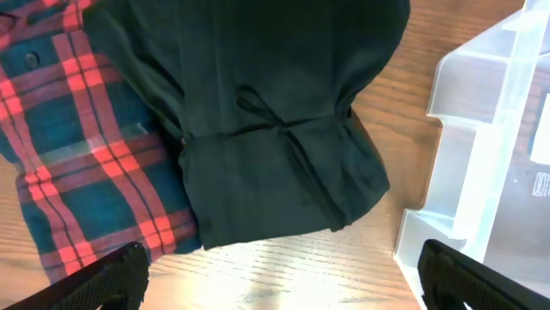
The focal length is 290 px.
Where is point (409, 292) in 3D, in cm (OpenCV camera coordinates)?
(15.3, 15.7, 32.0)

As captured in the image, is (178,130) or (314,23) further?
(178,130)

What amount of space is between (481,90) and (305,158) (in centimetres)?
19.6

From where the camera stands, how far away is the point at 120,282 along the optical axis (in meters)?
0.083

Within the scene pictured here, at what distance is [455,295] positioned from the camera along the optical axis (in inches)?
2.79

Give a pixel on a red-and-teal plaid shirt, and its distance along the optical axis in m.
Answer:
(74, 155), 0.252 m

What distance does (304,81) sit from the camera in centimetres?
24.3

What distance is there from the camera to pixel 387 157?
305 mm

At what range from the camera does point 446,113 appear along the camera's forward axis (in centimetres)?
28.9

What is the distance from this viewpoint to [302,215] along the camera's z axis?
27.1 centimetres

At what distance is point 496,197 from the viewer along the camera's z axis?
17.1cm

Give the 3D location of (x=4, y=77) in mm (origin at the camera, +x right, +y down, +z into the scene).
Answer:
(-236, -67, 248)

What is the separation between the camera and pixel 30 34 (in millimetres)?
252

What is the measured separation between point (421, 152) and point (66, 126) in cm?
34.5

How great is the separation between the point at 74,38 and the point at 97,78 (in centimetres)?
4.1

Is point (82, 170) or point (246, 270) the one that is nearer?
point (82, 170)

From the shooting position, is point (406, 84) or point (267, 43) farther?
point (406, 84)

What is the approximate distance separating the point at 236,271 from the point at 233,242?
0.189ft
